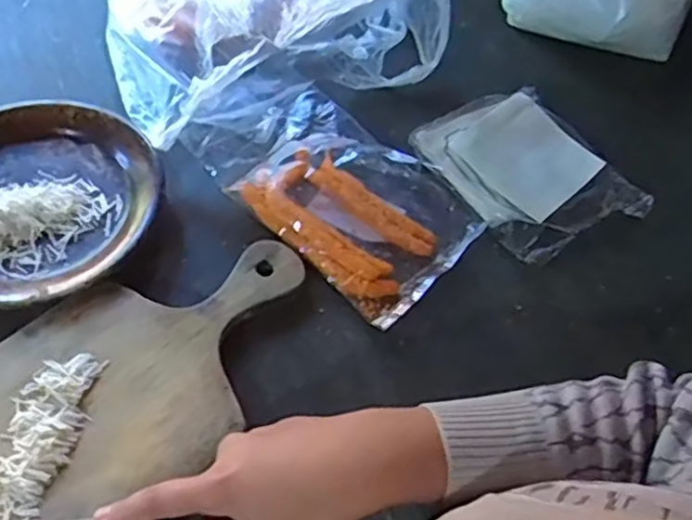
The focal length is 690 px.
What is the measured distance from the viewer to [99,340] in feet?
1.545

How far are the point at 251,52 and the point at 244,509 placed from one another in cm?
34.5

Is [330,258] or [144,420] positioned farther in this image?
[330,258]

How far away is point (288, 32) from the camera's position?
0.572 meters

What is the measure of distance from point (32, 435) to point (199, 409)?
100mm

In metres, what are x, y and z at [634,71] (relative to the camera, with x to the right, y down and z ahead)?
(0.285, -0.185, 0.684)

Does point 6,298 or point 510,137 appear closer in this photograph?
point 6,298

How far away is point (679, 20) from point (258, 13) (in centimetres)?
39.7

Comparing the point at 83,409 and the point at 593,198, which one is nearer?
the point at 83,409

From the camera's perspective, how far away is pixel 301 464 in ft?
1.160

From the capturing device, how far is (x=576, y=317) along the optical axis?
1.716ft

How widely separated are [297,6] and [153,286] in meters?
0.286

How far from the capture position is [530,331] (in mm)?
512

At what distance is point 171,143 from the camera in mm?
550

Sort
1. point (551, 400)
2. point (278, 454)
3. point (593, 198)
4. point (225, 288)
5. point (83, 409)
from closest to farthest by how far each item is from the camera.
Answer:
point (278, 454)
point (551, 400)
point (83, 409)
point (225, 288)
point (593, 198)

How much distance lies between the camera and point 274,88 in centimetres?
61.3

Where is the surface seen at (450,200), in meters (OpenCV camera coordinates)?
(0.086, -0.049, 0.572)

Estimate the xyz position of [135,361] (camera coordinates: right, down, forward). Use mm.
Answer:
(-142, 68, 468)

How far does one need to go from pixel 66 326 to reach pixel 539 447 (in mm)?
315

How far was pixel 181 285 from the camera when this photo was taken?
51.4 centimetres

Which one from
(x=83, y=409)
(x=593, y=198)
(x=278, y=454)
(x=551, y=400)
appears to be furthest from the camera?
(x=593, y=198)

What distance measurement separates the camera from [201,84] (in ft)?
1.735

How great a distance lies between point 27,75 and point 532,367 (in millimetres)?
493
